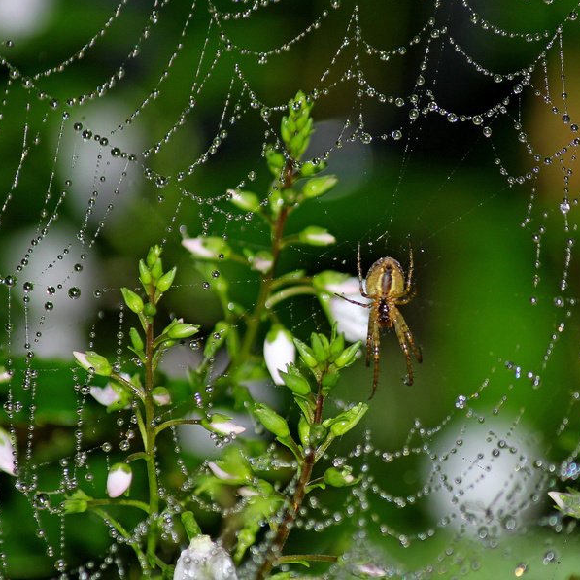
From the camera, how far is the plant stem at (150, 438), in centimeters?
10.5 cm
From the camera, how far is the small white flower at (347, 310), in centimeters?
12.6 cm
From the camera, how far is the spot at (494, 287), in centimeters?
15.9 cm
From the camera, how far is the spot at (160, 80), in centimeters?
16.4 cm
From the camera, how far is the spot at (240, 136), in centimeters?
16.4 cm
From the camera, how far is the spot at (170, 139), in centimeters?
16.7 cm
